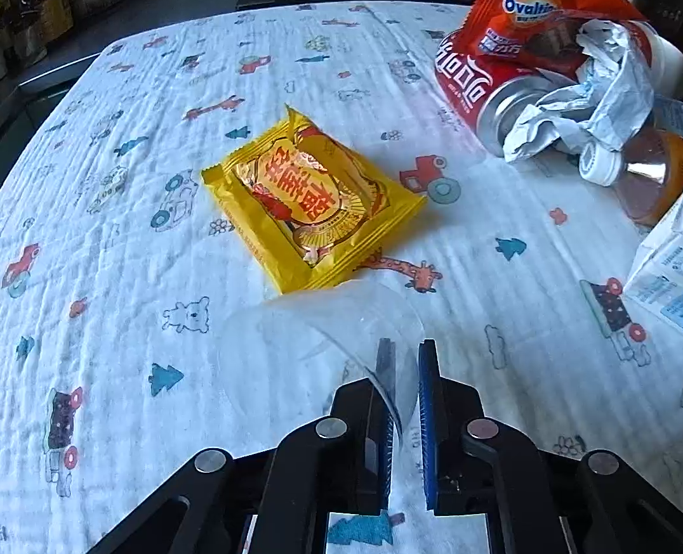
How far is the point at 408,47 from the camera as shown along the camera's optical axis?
35.8cm

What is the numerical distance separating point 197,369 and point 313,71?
0.278m

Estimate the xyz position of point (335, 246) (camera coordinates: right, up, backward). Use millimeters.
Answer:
(-3, 14, -185)

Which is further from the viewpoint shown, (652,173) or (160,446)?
(652,173)

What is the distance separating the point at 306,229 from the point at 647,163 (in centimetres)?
20.0

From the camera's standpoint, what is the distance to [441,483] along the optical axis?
0.222 ft

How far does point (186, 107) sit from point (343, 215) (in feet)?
0.672

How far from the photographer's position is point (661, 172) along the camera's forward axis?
0.532 feet

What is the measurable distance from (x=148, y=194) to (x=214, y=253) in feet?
0.259

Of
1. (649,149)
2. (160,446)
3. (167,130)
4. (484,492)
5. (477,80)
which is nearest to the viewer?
(484,492)

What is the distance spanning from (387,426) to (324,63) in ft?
1.123

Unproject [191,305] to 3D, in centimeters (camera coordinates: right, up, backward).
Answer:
(-7.4, -1.4, -18.2)

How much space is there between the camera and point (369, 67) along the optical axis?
0.324 metres

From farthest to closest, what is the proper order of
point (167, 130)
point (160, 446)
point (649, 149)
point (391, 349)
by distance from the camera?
1. point (167, 130)
2. point (649, 149)
3. point (160, 446)
4. point (391, 349)

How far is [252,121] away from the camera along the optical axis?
0.898 ft

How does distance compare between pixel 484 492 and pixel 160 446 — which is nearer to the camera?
pixel 484 492

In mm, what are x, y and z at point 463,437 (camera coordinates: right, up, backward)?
(25, -35, -76)

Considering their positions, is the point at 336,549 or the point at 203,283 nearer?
the point at 336,549

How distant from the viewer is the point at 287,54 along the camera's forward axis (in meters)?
0.350

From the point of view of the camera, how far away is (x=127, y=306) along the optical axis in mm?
182

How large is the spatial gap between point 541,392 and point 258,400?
119 millimetres

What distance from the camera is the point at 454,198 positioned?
21.7 cm

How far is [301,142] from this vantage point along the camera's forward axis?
7.45 inches
